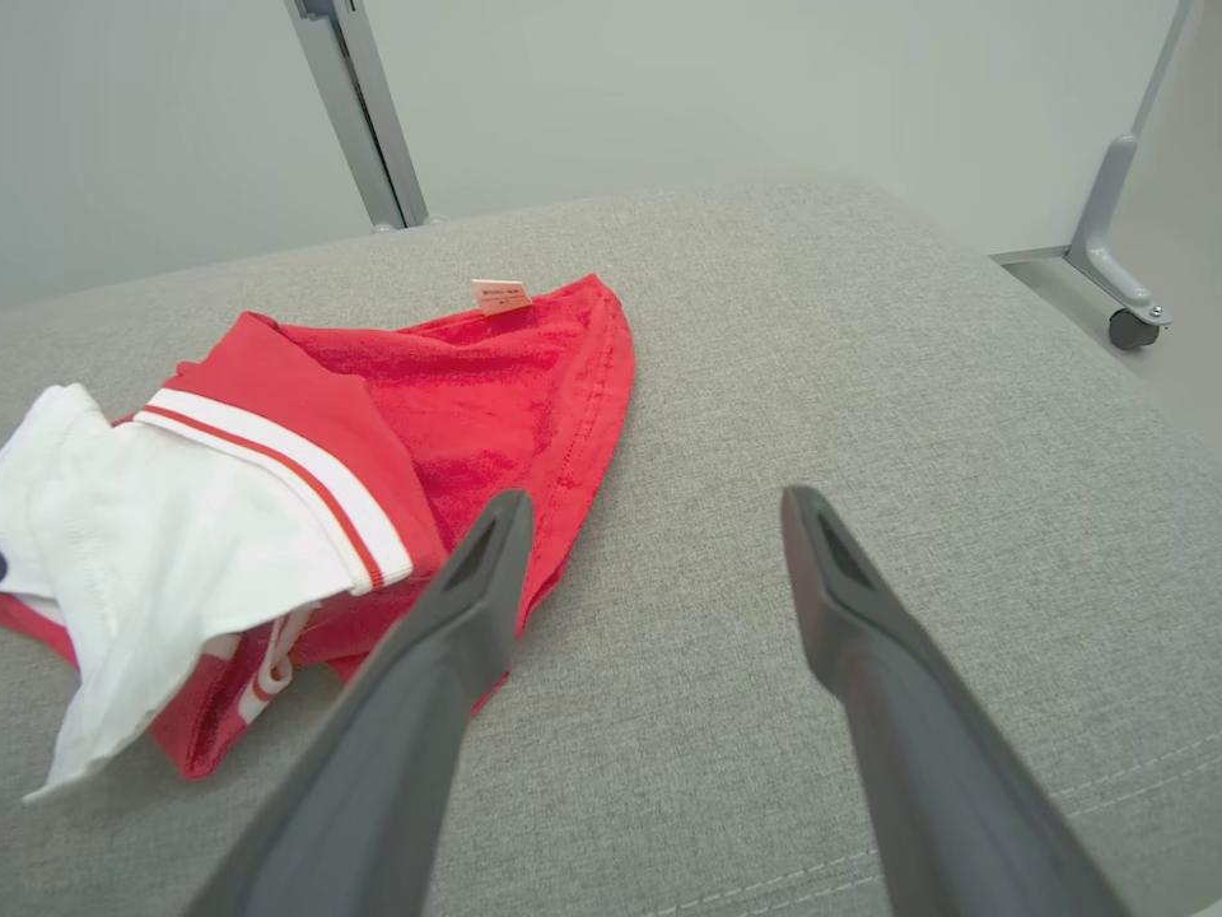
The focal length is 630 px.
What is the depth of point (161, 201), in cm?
74.0
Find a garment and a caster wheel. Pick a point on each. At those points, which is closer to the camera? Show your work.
Garment: pixel (223, 533), depth ≈ 20.0 cm
Caster wheel: pixel (1134, 333), depth ≈ 91.1 cm
Depths: 20.0 < 91.1
Closer: garment
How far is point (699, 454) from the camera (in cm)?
27.9
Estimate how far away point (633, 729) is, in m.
0.208
